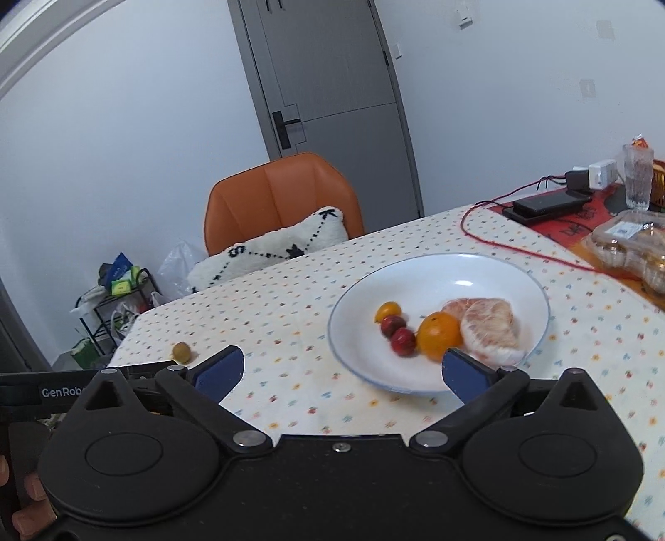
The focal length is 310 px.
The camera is 8.1 inches above the work surface.
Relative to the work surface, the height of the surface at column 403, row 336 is 1.0 inches.
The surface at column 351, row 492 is 6.2 inches above the work surface.
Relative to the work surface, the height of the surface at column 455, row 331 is 1.4 inches.
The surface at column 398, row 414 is 0.0 inches above the work surface.
